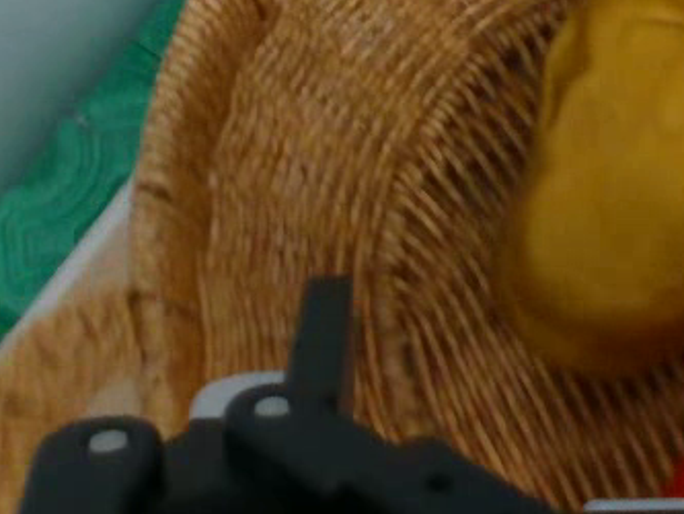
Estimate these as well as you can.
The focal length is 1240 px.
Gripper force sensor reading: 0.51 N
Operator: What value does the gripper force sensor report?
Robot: 0.51 N
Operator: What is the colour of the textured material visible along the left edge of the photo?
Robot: The textured material along the left edge is green.
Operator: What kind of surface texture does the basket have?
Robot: The basket has a woven, ridged texture.
Operator: Compare the depth of the basket @ 376,85 and pixel 179,369; which is closer to the camera?
Robot: pixel 179,369
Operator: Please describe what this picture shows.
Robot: The picture shows a close view of a brown wicker basket holding a rounded yellow object, with dark gripper parts at the bottom and a green textured material at the left.
